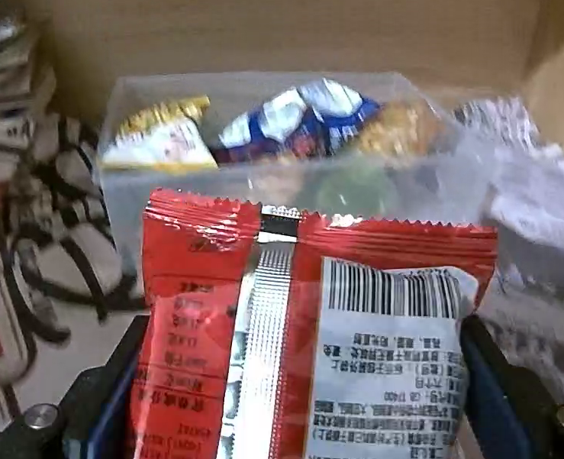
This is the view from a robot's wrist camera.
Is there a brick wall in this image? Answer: no
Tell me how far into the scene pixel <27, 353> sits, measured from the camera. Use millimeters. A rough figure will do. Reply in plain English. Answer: About 231 millimetres.
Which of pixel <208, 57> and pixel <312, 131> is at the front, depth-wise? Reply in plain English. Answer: Pixel <312, 131> is closest.
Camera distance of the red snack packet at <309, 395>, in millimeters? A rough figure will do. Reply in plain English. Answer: Estimated at 84 millimetres.
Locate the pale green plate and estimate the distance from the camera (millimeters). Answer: I don't see the pale green plate anywhere in the frame.
